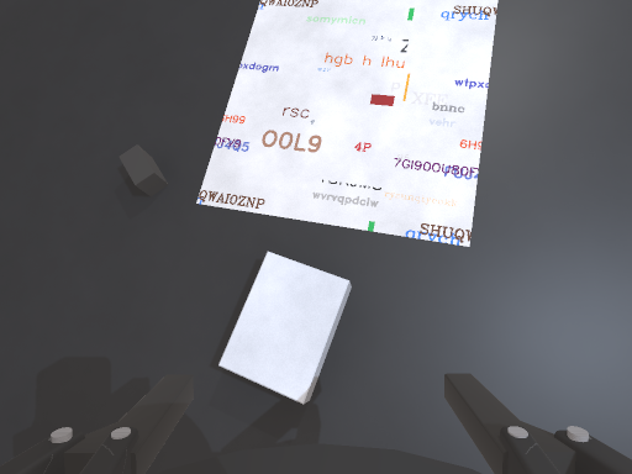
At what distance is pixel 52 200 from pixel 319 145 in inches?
9.21

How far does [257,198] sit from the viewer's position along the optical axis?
30.9 centimetres

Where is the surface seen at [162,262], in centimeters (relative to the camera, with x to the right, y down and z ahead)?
(-11.9, 2.0, 30.5)

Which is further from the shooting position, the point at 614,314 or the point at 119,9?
the point at 119,9

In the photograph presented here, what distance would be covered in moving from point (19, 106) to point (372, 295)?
37.7cm

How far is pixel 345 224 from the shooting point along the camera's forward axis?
0.292m

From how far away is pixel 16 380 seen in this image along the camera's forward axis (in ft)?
0.964

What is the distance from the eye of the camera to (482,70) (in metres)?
0.313

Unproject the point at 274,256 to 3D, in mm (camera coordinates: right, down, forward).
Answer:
(-28, 13, 266)

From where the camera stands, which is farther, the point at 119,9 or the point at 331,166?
the point at 119,9

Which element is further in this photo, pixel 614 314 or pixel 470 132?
pixel 470 132

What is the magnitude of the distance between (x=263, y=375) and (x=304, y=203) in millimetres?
128

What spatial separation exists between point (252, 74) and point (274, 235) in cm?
15.1

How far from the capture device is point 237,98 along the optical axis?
0.340m

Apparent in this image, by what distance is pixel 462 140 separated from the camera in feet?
0.976

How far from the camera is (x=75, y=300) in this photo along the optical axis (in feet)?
1.005

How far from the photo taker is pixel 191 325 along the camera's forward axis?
0.940 feet
